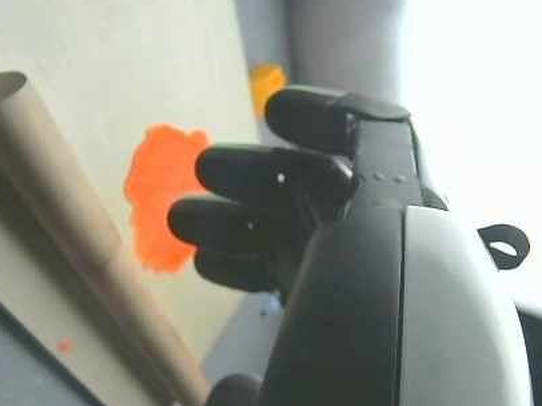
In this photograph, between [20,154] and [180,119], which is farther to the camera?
[180,119]

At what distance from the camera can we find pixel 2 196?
0.621 feet

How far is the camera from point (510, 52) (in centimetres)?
33.6

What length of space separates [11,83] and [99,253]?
81 millimetres

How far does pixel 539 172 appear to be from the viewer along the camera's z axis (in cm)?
38.6

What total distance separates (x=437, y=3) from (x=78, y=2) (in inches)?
10.30

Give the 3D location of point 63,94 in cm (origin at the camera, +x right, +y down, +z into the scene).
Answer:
(-8.9, -4.6, 20.3)

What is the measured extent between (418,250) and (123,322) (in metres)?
0.23

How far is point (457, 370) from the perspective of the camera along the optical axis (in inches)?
2.13

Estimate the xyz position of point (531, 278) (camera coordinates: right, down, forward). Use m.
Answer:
(0.304, 0.086, 0.464)

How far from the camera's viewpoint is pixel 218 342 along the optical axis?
38.3 cm

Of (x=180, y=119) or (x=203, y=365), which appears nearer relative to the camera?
(x=180, y=119)

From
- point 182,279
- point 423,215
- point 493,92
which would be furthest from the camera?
point 493,92

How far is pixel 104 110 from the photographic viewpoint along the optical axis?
0.22m

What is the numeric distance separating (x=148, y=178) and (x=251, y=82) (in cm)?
11.3

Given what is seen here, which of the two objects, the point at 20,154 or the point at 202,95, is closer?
the point at 20,154

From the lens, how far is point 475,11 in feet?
1.08

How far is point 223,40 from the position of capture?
0.28 metres

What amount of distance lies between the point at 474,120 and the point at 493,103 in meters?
0.02

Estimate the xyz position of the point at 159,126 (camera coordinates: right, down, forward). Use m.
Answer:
(-0.061, -0.042, 0.255)

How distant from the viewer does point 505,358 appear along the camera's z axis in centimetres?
5.6

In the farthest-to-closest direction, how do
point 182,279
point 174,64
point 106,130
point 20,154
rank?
point 182,279 → point 174,64 → point 106,130 → point 20,154

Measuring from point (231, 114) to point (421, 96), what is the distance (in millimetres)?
186
